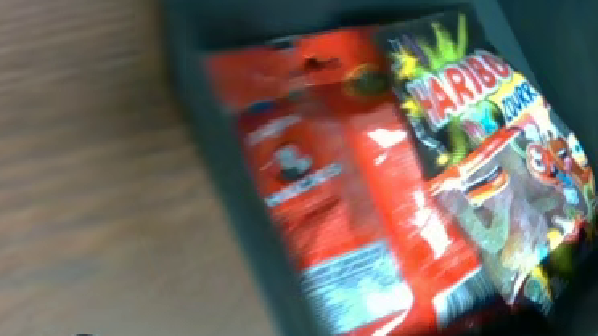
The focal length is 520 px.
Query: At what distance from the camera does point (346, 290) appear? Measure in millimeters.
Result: 215 millimeters
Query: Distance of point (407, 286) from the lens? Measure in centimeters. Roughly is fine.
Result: 22 centimeters
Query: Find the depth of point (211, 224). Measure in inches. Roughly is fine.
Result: 10 inches
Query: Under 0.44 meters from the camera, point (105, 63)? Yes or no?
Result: Yes
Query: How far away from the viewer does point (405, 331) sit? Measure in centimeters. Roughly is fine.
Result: 22 centimeters
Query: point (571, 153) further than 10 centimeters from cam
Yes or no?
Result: Yes
